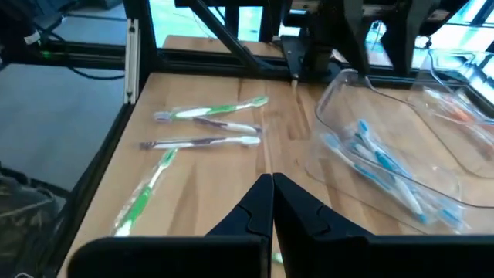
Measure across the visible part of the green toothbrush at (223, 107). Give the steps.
Actual size ≈ 20.9 cm
Opposite edges: (155, 118), (268, 100)
Size in pixels = √((268 − 155)² + (118 − 100)²) = 114 px
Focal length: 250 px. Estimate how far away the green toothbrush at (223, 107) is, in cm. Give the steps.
Depth = focal length × actual size ÷ size in pixels = 250 × 20.9 ÷ 114 = 45.8 cm
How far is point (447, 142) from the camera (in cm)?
45.9
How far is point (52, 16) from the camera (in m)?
2.28
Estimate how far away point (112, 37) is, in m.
2.28
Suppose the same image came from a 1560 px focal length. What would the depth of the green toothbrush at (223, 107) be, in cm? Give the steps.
Depth = focal length × actual size ÷ size in pixels = 1560 × 20.9 ÷ 114 = 286.0 cm
